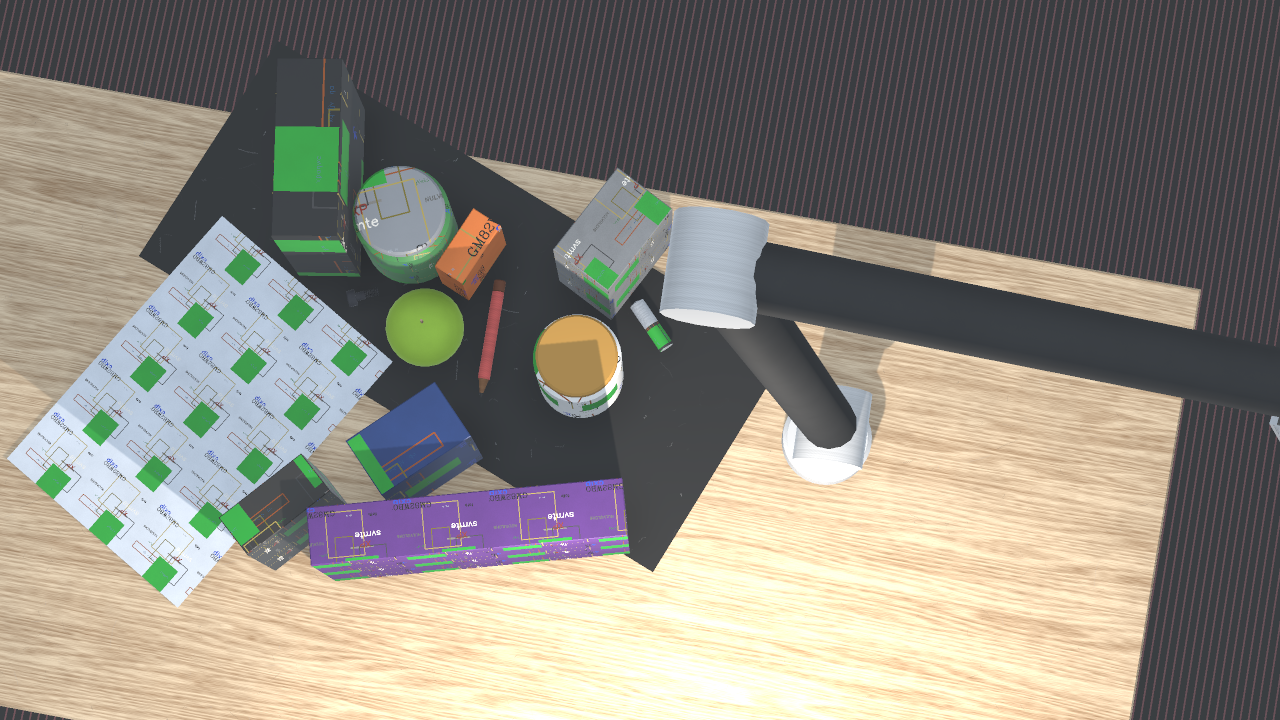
### What's the distance to the jar located at x=404, y=223 from the camera position?
A) 3.77 m
B) 1.81 m
C) 2.61 m
C

### Estimate how far the jar located at x=404, y=223 lies from the box located at x=469, y=530 in the physical scene.
A) 0.18 m
B) 0.29 m
B

### Distance of the spot at pixel x=973, y=547 from the lens?
A) 2.71 m
B) 1.67 m
A

### Is the spot at pixel x=641, y=620 in excess of 1.6 m from the lens?
A) Yes
B) No
A

### Between the spot at pixel x=641, y=620 and the pen located at x=491, y=334, what's the distance?
A) 0.30 m
B) 0.15 m
A

